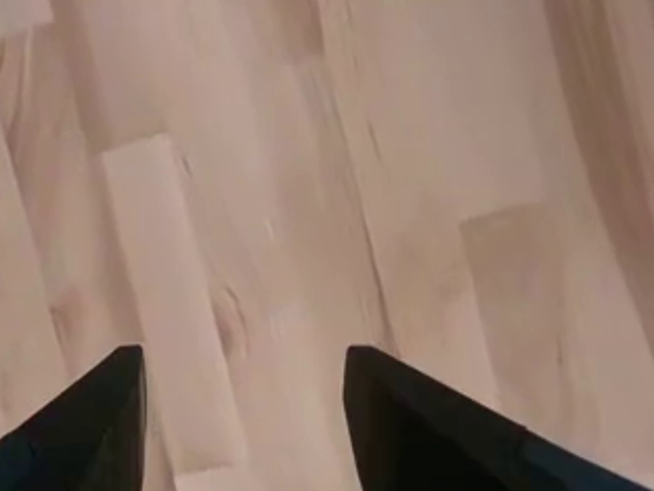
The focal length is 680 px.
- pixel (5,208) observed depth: 36 centimeters.
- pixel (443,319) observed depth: 38 centimeters.
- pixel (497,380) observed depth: 39 centimeters.
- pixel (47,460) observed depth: 6 centimeters.
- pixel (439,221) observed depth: 38 centimeters.
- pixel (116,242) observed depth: 37 centimeters.
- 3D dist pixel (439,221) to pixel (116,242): 18 centimeters.
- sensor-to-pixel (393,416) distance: 9 centimeters.
